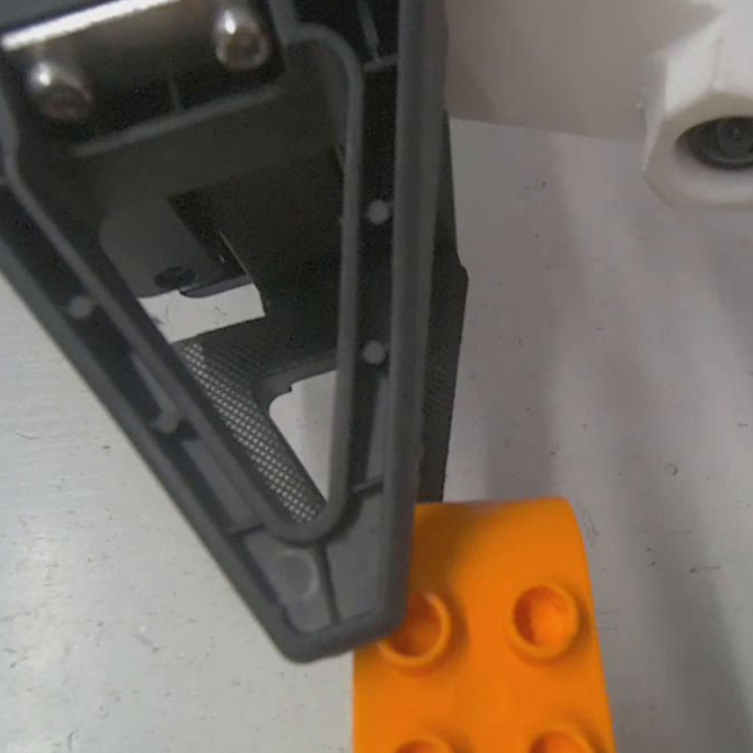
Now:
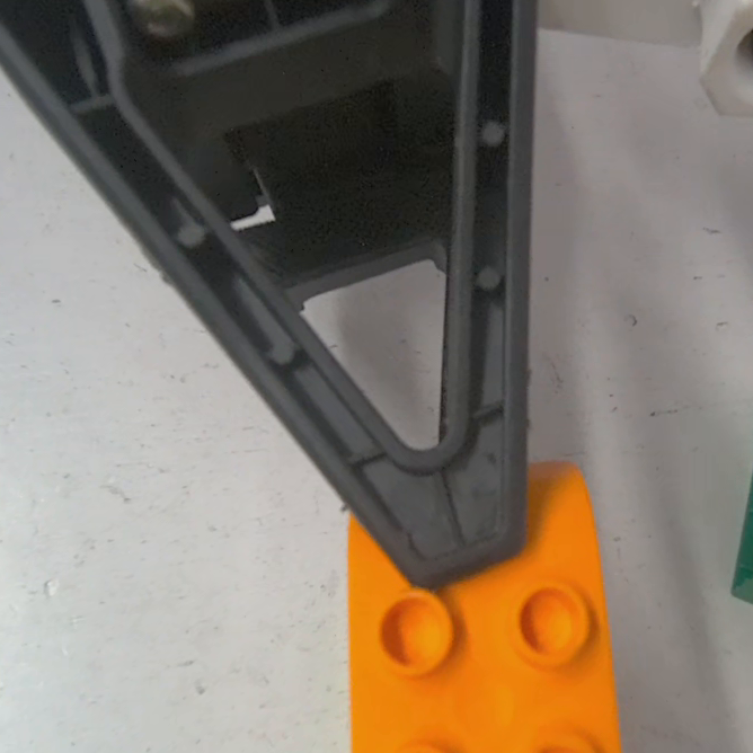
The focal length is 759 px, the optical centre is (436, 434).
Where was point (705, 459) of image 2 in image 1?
[750, 622]
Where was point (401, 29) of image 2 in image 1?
moved
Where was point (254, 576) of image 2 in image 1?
[272, 736]
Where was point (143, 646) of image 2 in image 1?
out of view
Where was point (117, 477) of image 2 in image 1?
[146, 626]
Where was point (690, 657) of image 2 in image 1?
out of view
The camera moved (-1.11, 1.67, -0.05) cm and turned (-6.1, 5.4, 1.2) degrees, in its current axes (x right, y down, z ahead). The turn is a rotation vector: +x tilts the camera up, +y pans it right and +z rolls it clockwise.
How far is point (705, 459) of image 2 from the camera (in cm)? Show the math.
Match in image 1: (750, 622)
Lens distortion: small, but non-square pixels can throw off triangulation
Estimated depth ≈ 21.8 cm
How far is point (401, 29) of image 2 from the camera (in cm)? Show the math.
Match in image 1: it moved, so can't triangulate
Estimated depth ≈ 9.2 cm
